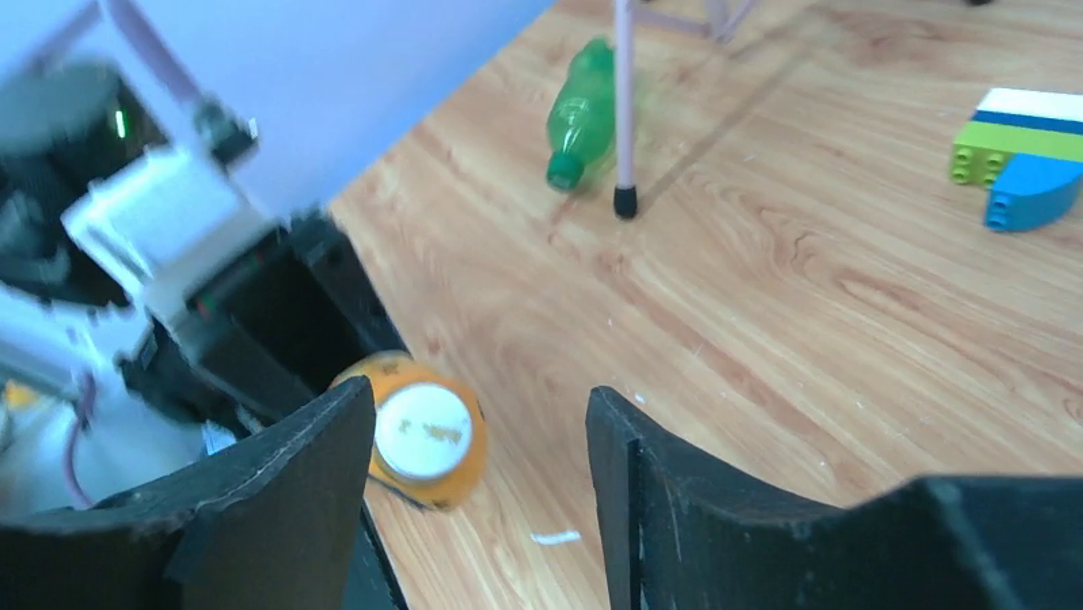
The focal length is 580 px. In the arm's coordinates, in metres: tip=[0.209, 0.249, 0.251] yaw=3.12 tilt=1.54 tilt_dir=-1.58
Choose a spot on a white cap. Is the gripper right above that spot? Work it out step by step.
White cap: at (421, 416)
Where the gripper would land: (691, 594)
Error right in the picture ≈ -0.033 m
Error up in the picture ≈ 0.011 m
Picture right, in the arm's axes = (cos(yaw), sin(yaw)) = (cos(3.12), sin(3.12)) = (-1.000, 0.022)
Picture up, in the arm's axes = (-sin(yaw), cos(yaw)) = (-0.022, -1.000)
Move = error right × picture right + error up × picture up = -0.033 × (-1.000, 0.022) + 0.011 × (-0.022, -1.000) = (0.033, -0.012) m
Goal = tip + move = (0.209, 0.249) + (0.033, -0.012) = (0.242, 0.237) m
Length of the move = √(0.033² + (-0.012)²) = 0.035 m
Lined up (within 0.02 m)? 0.035 ≥ 0.02, so no
